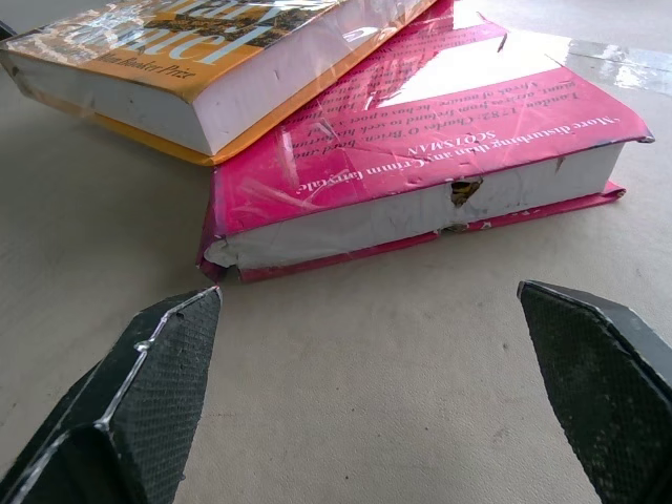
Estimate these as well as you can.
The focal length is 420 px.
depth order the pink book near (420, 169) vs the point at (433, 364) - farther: The pink book near (420, 169)
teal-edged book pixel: Not in frame
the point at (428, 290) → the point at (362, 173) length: 48mm
